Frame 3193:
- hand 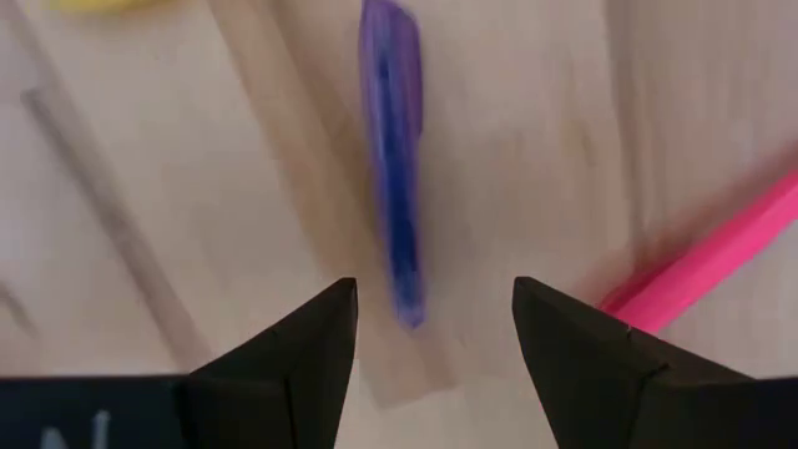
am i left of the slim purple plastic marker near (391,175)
No
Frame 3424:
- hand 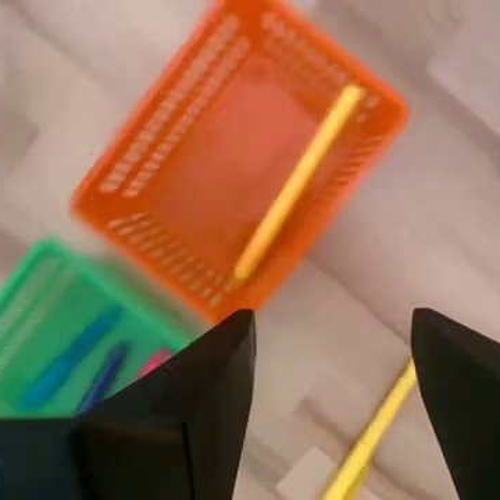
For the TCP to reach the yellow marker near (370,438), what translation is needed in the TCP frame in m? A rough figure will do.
It's 0.04 metres right, 0.16 metres down and 0.15 metres forward.
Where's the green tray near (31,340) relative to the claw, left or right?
Should be left.
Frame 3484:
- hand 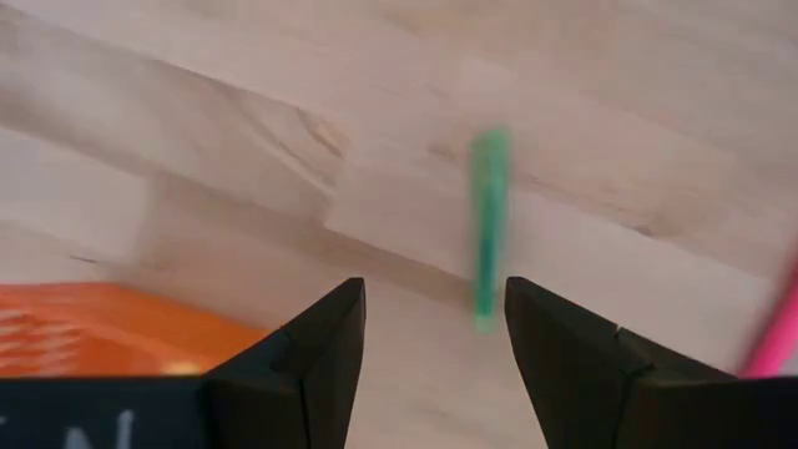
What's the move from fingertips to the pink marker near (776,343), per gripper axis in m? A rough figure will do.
0.15 metres right, 0.05 metres down and 0.05 metres forward, relative to the hand.
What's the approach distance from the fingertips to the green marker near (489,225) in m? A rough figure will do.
Still 0.07 metres.
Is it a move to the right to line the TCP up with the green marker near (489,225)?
Yes
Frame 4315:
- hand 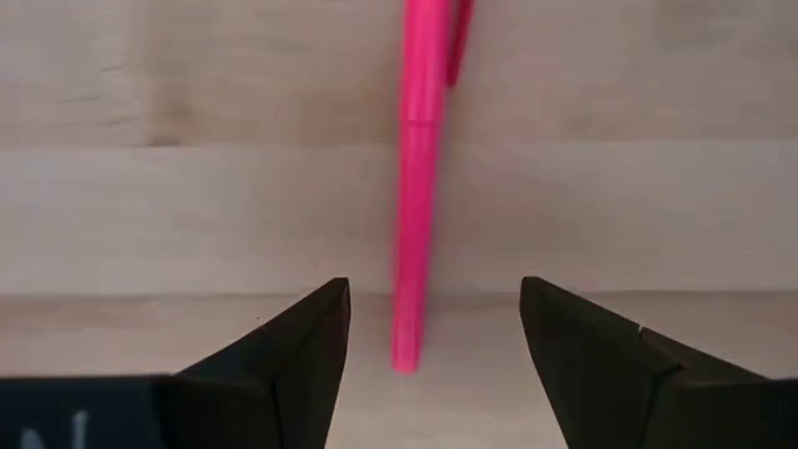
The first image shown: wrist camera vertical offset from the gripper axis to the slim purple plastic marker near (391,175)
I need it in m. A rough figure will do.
0.03 metres up in the tool frame.
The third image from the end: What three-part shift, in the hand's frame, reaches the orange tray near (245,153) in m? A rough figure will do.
Estimate: 0.04 metres left, 0.02 metres up and 0.20 metres forward.
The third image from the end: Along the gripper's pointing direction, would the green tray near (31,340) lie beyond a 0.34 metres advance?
No
